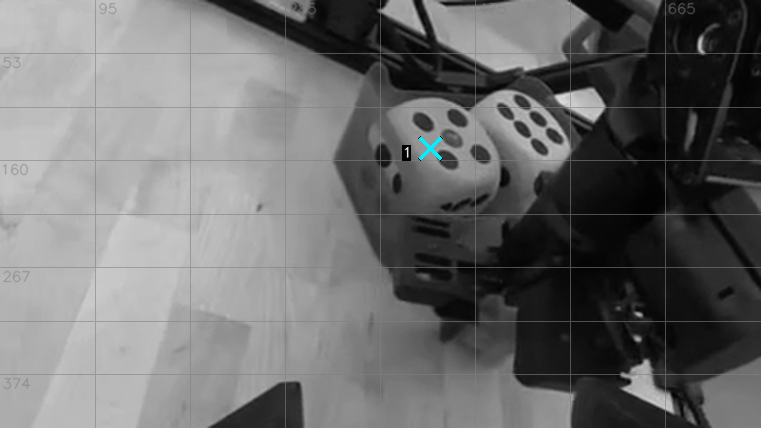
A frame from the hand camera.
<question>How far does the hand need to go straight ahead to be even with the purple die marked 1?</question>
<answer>314 mm.</answer>
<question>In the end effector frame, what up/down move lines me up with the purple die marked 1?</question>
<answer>11 mm up.</answer>
